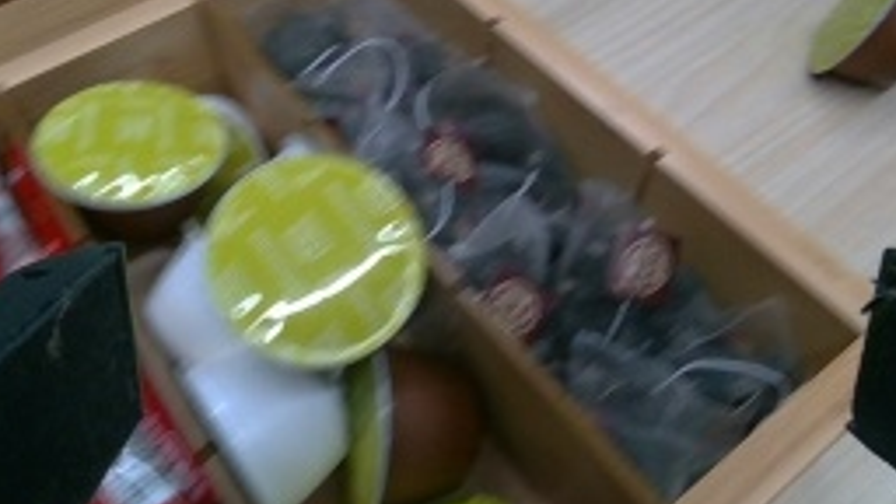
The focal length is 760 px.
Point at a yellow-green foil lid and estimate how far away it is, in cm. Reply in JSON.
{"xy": [131, 138], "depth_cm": 22.2}
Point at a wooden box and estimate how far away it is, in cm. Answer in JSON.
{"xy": [131, 12], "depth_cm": 24.6}
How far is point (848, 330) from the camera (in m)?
0.178
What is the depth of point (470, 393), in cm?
20.0
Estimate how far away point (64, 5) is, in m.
0.238
